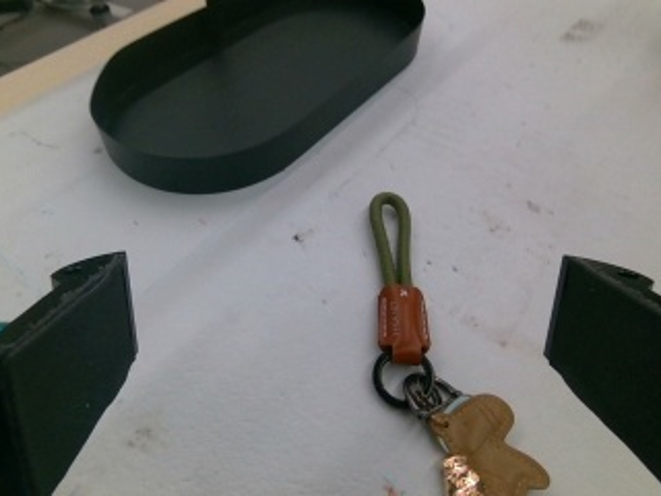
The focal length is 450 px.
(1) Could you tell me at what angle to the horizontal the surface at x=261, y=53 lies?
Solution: 1 deg
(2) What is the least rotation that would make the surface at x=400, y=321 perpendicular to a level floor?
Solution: 83 deg
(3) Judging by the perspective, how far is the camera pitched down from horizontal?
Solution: 53 deg
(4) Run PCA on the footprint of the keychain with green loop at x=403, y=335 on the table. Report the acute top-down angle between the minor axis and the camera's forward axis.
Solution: 90 deg
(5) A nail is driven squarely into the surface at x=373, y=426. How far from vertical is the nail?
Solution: 0 deg
